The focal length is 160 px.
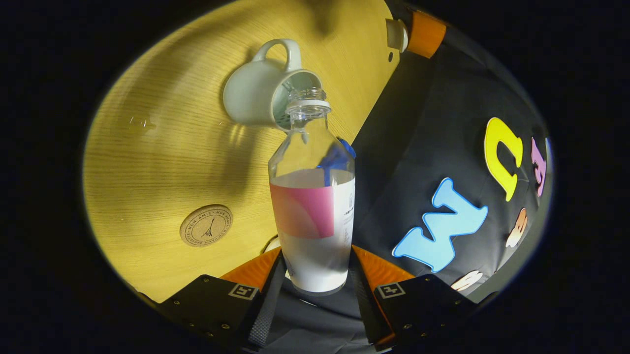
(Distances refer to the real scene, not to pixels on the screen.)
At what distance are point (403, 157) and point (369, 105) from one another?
221 millimetres

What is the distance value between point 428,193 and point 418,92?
1.376 ft

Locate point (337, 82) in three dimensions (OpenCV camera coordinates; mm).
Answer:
(45, -235, 268)

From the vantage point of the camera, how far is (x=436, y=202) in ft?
1.31

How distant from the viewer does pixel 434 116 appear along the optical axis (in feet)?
1.27

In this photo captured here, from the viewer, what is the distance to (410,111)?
42.3 centimetres

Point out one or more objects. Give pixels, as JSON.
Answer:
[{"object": "open pale teapot", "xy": [256, 93]}, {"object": "lid", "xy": [395, 34]}, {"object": "round cork coaster", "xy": [205, 225]}, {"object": "clear water bottle", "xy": [312, 206]}]

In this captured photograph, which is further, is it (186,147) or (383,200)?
(383,200)

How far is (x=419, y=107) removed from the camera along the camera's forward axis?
40.8 cm

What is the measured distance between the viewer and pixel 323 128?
84mm

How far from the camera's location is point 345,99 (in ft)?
1.08

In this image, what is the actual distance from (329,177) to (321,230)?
33 millimetres

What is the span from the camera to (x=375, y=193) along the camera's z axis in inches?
18.76

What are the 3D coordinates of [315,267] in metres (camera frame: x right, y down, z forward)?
(-0.001, 0.066, 0.092)

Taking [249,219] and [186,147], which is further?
[249,219]

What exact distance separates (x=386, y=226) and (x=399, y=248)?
10.7cm

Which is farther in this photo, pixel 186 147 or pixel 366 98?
pixel 366 98

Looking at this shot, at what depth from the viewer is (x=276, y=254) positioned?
0.11 metres
